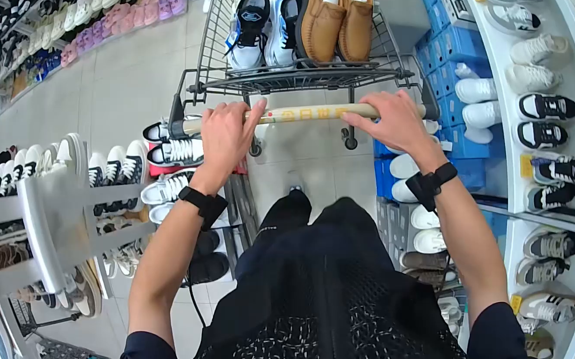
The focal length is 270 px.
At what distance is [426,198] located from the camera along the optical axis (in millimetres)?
411

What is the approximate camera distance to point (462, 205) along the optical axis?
335 mm

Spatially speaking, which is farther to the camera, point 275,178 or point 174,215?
point 275,178

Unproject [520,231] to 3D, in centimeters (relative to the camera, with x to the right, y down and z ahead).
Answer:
(81.2, 15.6, 65.7)

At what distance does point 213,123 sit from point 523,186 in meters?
0.97

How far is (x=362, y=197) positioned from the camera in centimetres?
146.3

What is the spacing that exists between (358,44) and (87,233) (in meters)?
0.92

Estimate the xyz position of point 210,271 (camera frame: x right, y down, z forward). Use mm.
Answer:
(-285, 334, 911)

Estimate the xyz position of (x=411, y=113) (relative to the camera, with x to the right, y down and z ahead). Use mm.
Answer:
(208, -115, 409)

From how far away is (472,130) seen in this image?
95.6 cm

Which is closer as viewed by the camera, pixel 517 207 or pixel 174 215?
pixel 174 215

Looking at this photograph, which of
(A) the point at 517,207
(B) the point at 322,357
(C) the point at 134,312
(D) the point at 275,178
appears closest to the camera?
(B) the point at 322,357

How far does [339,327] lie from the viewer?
0.22 metres

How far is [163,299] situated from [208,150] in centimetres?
24.4

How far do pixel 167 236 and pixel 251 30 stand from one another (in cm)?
54.5

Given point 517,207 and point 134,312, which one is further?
point 517,207

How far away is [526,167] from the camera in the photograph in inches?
25.24

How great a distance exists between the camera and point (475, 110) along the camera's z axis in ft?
2.70

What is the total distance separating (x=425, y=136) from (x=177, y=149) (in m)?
0.80

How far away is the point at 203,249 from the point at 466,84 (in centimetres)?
117.5

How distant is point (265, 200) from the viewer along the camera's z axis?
57.56 inches

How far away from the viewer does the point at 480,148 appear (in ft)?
3.27

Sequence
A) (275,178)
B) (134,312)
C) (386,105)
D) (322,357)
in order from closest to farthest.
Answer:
(322,357) < (134,312) < (386,105) < (275,178)
